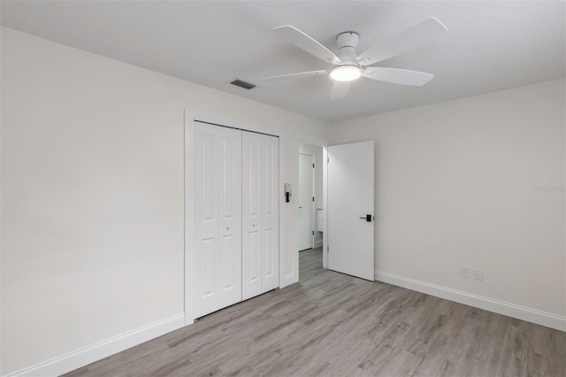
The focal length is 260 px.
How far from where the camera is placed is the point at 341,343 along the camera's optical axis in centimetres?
241

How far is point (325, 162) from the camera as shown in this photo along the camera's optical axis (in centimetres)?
451

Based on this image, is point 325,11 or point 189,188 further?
point 189,188

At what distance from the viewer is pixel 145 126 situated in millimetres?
2453

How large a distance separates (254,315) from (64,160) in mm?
2320

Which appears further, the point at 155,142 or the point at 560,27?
the point at 155,142

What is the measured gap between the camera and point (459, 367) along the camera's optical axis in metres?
2.10

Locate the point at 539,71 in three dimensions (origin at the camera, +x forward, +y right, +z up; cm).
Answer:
(245, 240, 110)

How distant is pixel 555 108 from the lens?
2662 mm

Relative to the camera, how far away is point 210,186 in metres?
2.94

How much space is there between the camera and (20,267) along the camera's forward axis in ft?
6.10

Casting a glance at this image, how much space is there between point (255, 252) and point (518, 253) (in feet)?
9.84

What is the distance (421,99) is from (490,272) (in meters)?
2.20

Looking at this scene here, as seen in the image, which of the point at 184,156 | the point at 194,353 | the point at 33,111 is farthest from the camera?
the point at 184,156

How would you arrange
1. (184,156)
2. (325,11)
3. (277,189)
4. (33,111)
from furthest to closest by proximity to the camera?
(277,189), (184,156), (33,111), (325,11)

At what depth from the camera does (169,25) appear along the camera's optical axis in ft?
5.81

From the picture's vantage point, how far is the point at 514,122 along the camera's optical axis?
114 inches

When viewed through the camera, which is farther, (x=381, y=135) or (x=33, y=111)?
(x=381, y=135)

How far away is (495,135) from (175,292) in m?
3.91

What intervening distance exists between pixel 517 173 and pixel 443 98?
117 cm

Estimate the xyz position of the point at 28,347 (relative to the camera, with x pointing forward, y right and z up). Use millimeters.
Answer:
(1890, -1833, -1145)

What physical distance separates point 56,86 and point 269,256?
278 centimetres

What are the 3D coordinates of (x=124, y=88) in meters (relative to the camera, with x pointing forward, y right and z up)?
(2.32, -1.41, 0.88)
